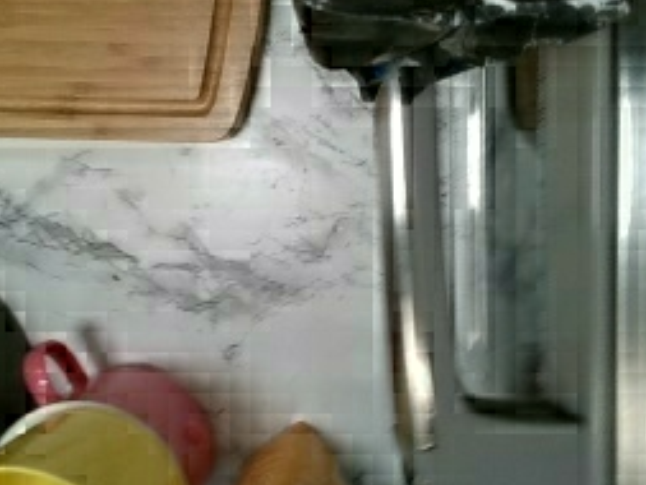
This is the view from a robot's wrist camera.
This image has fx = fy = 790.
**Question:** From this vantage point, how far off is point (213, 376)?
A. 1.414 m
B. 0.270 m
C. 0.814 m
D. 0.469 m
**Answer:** D

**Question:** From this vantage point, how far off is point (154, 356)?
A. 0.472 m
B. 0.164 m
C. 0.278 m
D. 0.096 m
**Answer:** A

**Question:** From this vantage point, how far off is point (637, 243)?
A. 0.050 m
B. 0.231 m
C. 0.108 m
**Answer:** B

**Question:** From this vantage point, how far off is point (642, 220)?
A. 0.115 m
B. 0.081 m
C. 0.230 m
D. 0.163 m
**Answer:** C

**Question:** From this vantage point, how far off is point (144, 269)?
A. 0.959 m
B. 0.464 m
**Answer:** B

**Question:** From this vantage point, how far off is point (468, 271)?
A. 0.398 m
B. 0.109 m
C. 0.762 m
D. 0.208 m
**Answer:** A

